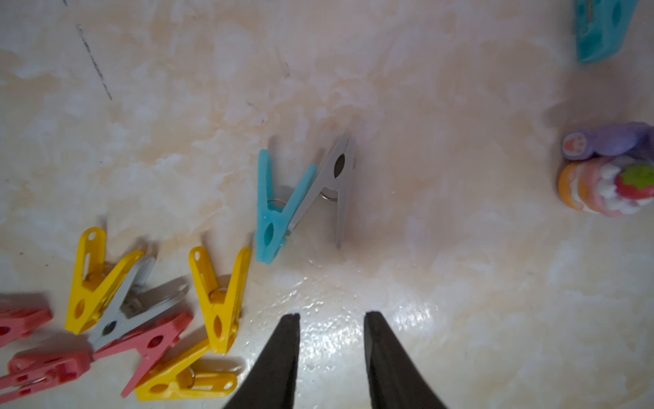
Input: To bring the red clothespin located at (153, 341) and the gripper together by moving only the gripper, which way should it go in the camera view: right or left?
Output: left
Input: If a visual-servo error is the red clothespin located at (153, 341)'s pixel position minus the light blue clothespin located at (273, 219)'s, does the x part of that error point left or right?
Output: left
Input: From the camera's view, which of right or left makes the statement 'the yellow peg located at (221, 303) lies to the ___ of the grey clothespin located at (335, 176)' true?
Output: left
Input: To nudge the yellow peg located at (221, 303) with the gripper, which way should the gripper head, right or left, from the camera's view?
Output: left
